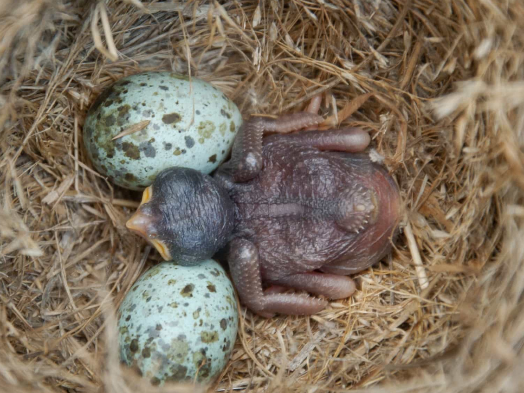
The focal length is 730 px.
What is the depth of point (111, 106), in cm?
10.1
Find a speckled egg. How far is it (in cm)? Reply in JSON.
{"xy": [159, 126], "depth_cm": 10.1}
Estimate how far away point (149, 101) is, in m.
0.101
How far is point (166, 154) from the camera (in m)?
0.103
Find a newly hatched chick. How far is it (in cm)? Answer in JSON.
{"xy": [280, 211], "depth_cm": 11.0}
